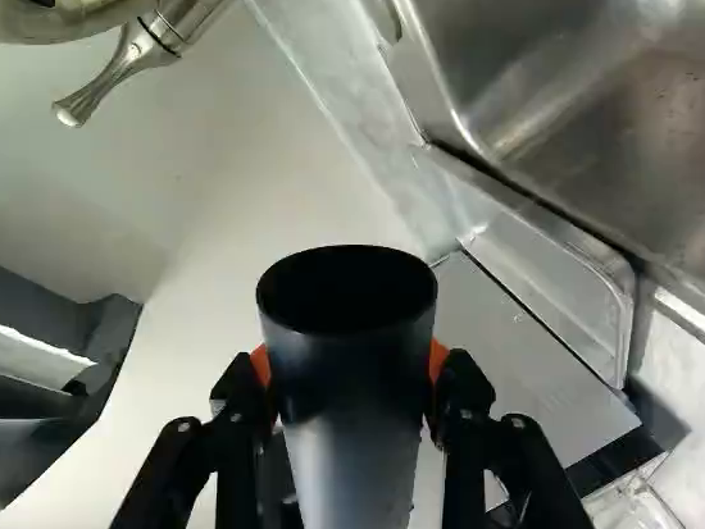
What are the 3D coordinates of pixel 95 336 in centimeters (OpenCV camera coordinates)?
(-35.6, 10.0, 41.2)

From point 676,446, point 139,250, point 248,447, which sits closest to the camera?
point 248,447

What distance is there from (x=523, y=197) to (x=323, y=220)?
1.042 ft

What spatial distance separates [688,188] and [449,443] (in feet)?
0.76

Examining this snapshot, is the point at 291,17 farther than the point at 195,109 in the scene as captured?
No

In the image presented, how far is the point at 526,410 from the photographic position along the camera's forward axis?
0.37 metres

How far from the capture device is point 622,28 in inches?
10.88

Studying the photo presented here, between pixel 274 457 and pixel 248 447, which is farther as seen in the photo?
pixel 274 457

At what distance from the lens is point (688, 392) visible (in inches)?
10.03

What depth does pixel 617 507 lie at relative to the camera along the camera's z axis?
26.10 inches

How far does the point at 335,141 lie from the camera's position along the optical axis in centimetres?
45.6

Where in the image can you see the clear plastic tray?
(549, 292)

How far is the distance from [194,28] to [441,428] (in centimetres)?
34.1

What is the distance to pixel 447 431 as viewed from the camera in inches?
4.67

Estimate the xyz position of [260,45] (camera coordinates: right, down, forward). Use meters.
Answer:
(-0.107, -0.254, 0.373)

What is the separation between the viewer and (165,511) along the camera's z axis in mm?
90

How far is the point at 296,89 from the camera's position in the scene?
40.7 centimetres

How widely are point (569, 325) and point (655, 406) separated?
11.7 centimetres
